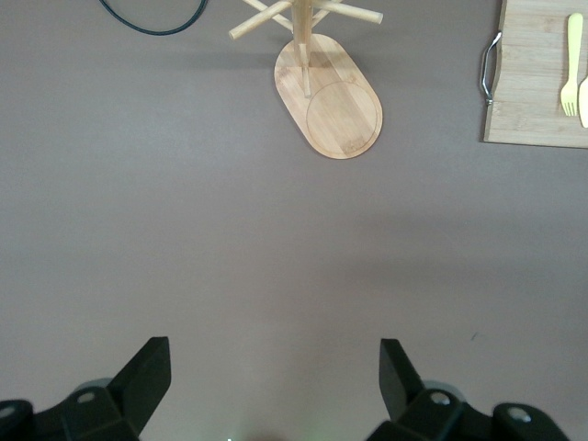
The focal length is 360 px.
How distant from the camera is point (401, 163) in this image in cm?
62.4

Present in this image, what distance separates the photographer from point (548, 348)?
67.4 cm

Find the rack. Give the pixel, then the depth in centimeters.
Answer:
[326, 102], 59.9 centimeters

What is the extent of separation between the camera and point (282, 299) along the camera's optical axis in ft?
2.17

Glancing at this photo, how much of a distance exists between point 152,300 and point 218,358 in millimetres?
166

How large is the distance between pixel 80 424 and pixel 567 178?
768 mm

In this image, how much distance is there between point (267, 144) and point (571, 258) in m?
0.59

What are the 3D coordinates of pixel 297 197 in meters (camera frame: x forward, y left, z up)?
(0.634, -0.001, 0.049)

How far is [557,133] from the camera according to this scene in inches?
23.56

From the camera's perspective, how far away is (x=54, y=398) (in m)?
0.70

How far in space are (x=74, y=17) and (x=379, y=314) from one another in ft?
2.43

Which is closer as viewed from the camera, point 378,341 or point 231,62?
point 231,62

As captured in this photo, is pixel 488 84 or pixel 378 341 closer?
pixel 488 84

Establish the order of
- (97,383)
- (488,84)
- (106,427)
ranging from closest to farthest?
(106,427) → (488,84) → (97,383)

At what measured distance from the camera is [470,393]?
27.14 inches

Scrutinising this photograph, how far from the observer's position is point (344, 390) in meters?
0.69

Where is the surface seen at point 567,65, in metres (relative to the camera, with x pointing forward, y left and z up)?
(0.579, -0.443, 0.260)

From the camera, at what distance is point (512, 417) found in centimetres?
9.4
